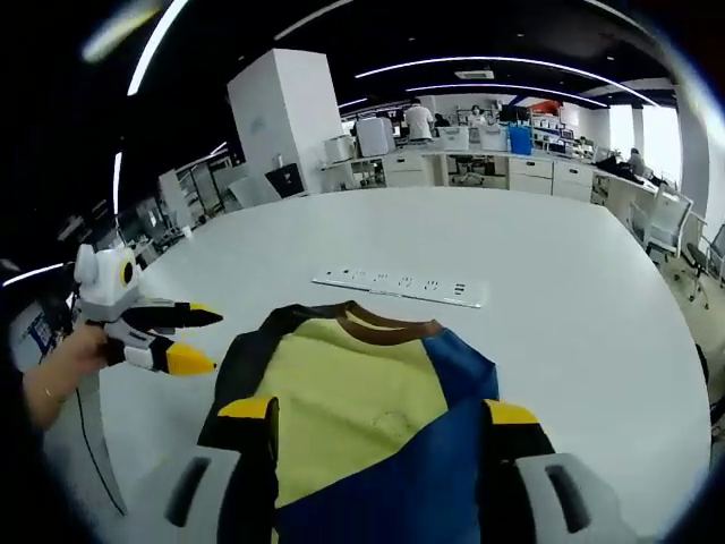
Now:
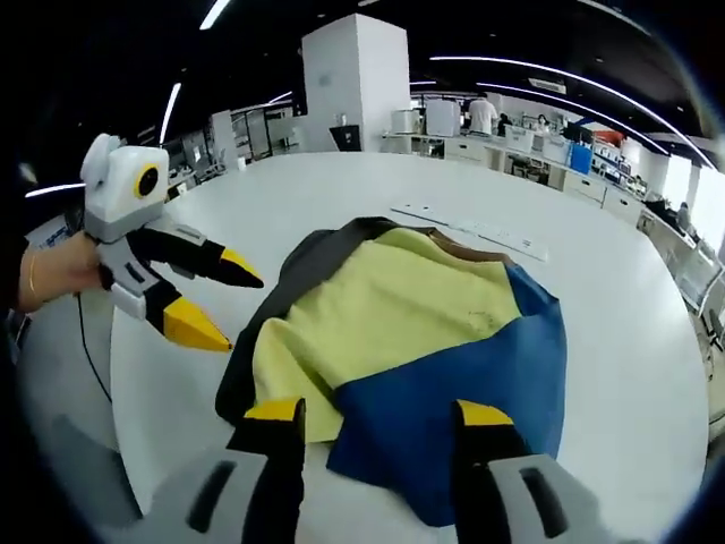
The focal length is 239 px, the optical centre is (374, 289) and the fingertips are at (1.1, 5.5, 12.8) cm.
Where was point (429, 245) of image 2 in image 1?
[341, 335]
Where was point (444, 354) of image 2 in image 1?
[357, 476]
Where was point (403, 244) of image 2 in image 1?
[318, 335]
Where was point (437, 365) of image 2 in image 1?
[352, 488]
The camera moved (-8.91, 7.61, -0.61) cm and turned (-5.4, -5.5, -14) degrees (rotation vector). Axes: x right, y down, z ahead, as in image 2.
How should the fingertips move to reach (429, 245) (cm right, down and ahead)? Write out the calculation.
In image 1: (341, 335)
Lens distortion: small
Corrected for the turn = (341, 335) rotated by (5.4, 5.5, 14) degrees = (357, 306)
Disparity in x = 357 - 429 = -72 px
Pixels from centre = 357 - 374 = -17 px
Depth = (focal length * move right - pixels from centre * move ahead) / disparity = (239 * (-8.91) - (-17) * (-0.61)) / (-72) = (-2129.49 - 10.37) / (-72) = -2139.86 / (-72) = 29.7 cm
Right of the camera ~ 7.2 cm
Down from the camera ~ -5.7 cm
Offset = (right, down, depth) - fingertips = (7.2, -5.7, 29.7) - (1.1, 5.5, 12.8) = (6.1, -11.2, 16.9) cm
Would closing now pinch that exact spot? no
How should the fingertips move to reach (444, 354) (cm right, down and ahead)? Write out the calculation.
In image 1: (357, 476)
Lens distortion: too large to triangulate
Depth ~ 15.3 cm
Right of the camera ~ 4.8 cm
Down from the camera ~ 4.4 cm
Offset = (right, down, depth) - fingertips = (4.8, 4.4, 15.3) - (1.1, 5.5, 12.8) = (3.7, -1.1, 2.5) cm
Would closing now pinch that exact spot? no
